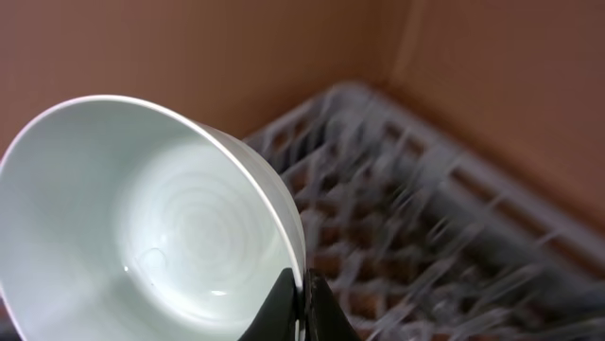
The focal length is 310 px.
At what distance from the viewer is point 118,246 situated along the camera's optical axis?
0.465 feet

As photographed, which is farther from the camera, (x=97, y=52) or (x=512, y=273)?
(x=512, y=273)

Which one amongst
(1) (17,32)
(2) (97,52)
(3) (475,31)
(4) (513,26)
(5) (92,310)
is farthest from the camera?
(3) (475,31)

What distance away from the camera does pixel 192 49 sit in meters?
0.295

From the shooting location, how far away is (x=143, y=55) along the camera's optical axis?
0.882 feet

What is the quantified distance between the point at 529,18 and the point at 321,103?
24.4 cm

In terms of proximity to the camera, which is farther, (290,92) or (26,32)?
(290,92)

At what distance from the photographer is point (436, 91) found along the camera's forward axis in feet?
1.538

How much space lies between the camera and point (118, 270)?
0.457 feet

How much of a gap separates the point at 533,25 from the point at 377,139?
20.5cm

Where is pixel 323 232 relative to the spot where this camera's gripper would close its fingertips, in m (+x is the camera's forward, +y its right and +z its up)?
(0.253, 0.028, -0.036)

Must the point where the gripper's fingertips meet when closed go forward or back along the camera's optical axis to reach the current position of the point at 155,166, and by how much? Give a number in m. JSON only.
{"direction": "forward", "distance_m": 0.046}

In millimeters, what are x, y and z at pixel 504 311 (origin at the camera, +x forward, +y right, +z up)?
(298, 201, -138)

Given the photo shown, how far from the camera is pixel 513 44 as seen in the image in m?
0.355

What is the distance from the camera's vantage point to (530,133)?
1.253 feet

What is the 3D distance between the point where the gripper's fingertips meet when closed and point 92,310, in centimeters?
9.3

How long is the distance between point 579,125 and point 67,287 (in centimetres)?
46.8

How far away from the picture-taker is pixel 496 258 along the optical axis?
0.315 m

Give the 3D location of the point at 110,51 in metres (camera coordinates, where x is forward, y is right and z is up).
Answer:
(0.251, -0.156, 0.098)

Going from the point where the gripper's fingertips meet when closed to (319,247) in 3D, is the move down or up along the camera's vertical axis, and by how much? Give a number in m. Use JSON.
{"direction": "down", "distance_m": 0.050}

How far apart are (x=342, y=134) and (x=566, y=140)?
0.855 ft

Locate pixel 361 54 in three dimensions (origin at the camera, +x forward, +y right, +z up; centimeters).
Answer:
(45.8, 9.3, 17.2)

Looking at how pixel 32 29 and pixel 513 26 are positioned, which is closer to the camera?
pixel 32 29

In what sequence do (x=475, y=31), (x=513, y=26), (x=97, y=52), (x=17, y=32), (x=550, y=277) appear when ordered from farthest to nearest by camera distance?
(x=475, y=31)
(x=513, y=26)
(x=550, y=277)
(x=97, y=52)
(x=17, y=32)

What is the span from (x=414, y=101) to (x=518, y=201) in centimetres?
25.5

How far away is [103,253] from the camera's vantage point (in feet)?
0.449

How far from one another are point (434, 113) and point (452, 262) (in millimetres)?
254
